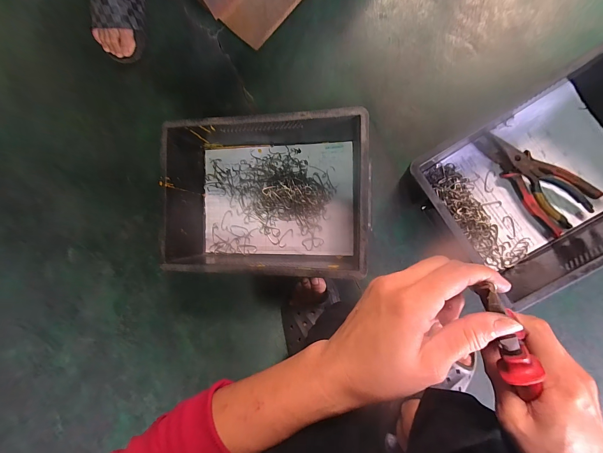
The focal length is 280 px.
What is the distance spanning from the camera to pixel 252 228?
1.807ft

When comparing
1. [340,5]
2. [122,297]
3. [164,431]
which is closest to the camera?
[164,431]

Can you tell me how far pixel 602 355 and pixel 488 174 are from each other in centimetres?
34.7

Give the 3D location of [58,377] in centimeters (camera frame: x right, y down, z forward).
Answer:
(-55.0, 34.2, 63.6)

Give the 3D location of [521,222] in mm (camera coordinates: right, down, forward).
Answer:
(375, -7, 479)

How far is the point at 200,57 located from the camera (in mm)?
591

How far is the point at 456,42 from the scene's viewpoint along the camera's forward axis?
0.51m

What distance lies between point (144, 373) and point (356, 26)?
0.82m

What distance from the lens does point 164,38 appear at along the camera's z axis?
608 millimetres

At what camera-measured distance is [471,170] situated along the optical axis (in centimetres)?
49.3

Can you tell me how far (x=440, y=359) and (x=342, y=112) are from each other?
34.6 cm

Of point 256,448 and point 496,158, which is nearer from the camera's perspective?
point 256,448

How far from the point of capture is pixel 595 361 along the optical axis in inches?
18.22

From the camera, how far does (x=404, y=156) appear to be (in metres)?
0.52

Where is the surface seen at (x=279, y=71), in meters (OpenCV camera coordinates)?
(-0.044, -0.313, 0.568)

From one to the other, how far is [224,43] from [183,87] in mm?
125

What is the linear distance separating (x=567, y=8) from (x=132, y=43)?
81.9cm

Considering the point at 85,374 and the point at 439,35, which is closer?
the point at 439,35

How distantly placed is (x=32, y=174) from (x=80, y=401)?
52.6 centimetres

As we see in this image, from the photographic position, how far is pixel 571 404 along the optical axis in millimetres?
190

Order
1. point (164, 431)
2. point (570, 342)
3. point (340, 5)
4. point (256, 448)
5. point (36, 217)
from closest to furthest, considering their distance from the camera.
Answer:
point (256, 448)
point (164, 431)
point (570, 342)
point (340, 5)
point (36, 217)

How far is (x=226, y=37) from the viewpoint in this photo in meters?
0.59

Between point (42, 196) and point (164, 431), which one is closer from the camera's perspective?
point (164, 431)
